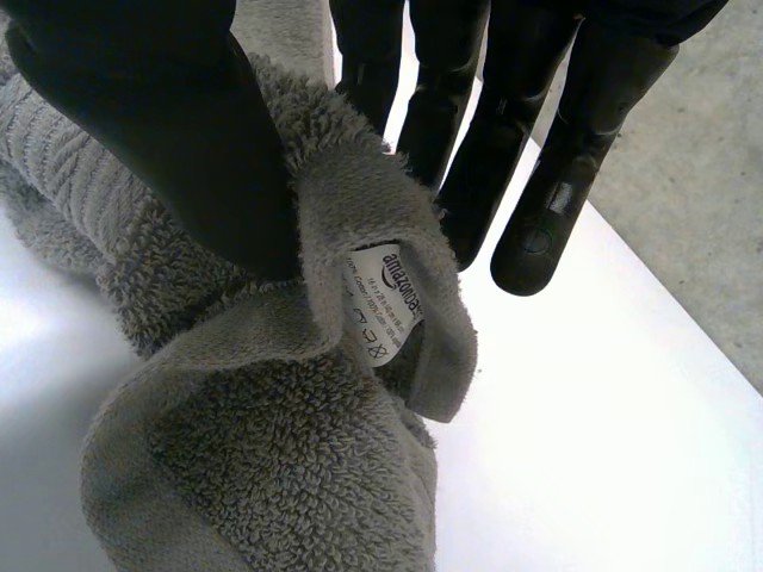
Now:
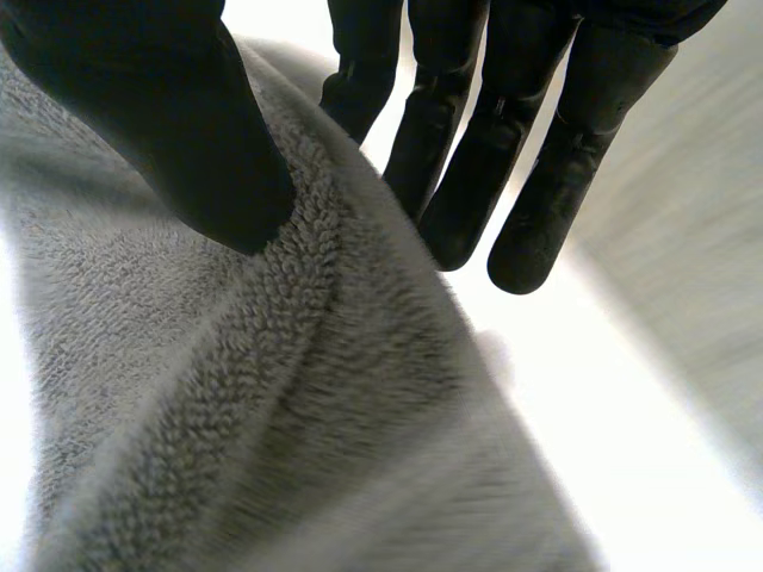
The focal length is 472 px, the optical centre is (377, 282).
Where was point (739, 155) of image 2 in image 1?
out of view
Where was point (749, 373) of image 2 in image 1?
[615, 160]
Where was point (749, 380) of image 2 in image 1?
[615, 166]
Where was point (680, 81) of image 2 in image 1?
out of view
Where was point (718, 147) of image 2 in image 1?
out of view
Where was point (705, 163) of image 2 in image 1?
out of view
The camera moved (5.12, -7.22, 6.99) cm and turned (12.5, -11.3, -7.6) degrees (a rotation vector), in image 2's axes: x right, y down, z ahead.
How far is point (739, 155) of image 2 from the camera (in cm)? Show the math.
In image 1: out of view, so can't triangulate
Depth ≈ 45.8 cm
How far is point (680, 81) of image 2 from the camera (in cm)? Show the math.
In image 1: out of view, so can't triangulate
Depth ≈ 49.5 cm
